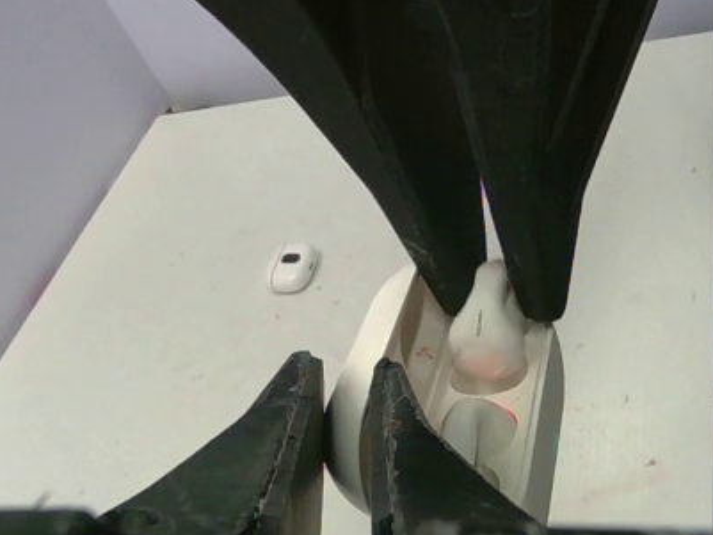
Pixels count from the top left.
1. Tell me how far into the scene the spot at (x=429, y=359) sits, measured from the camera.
About 15.6 centimeters
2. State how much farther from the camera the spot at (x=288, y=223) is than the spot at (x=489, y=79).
About 66.8 centimeters
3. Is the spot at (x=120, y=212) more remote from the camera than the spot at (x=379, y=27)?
Yes
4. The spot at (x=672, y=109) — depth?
About 69.4 centimeters
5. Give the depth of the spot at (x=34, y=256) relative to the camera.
About 88.6 centimeters
